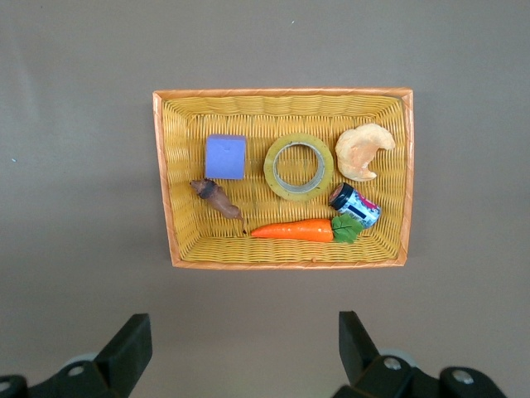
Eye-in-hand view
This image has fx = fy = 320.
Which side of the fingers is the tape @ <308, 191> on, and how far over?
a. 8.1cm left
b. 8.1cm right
b. 8.1cm right
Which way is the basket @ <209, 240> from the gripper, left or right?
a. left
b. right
a. left
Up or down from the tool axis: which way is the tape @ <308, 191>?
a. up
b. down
a. up
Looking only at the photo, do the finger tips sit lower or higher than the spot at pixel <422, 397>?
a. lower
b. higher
b. higher
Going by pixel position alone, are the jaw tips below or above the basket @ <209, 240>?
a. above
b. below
b. below
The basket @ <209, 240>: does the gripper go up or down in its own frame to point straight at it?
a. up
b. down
b. down
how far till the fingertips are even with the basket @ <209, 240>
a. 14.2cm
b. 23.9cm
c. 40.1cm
c. 40.1cm
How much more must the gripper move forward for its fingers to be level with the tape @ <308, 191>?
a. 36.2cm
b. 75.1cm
a. 36.2cm
